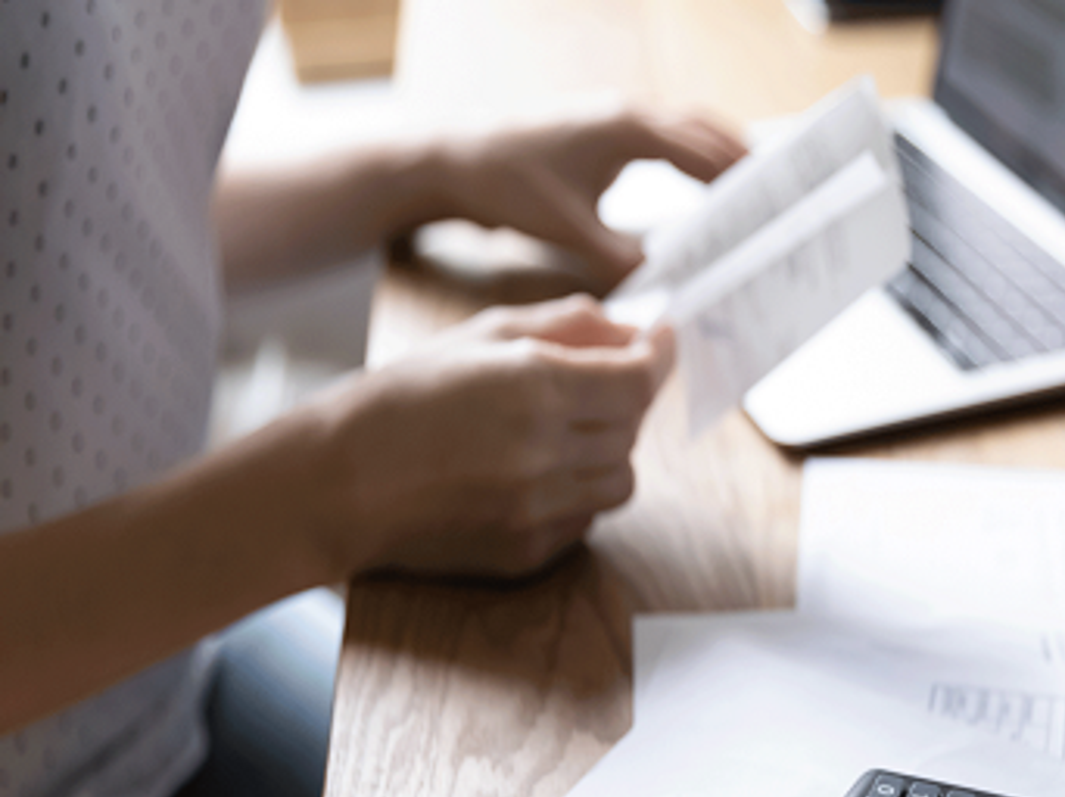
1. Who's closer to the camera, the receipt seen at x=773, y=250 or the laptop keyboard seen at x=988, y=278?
The receipt is in front.
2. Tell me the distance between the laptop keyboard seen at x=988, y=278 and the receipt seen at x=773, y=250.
roughly 12.9 cm
